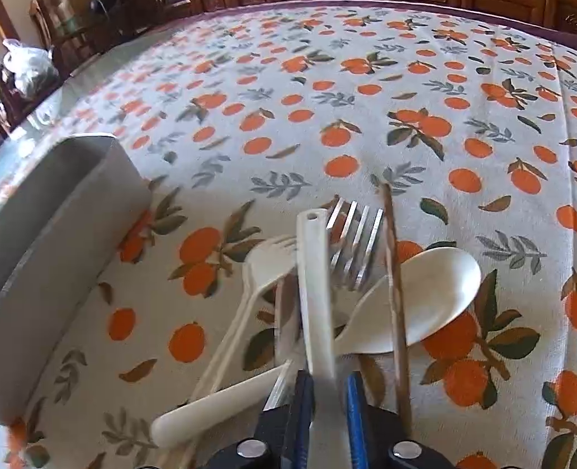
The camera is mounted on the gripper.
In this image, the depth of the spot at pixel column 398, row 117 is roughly 23.8 centimeters.
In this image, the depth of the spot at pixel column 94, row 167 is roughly 26.3 centimeters.
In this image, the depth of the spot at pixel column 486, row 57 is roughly 30.1 centimeters.
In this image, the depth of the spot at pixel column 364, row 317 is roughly 13.5 centimeters.
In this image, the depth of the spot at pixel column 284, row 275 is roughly 14.5 centimeters.
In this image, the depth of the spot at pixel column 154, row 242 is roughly 20.9 centimeters.
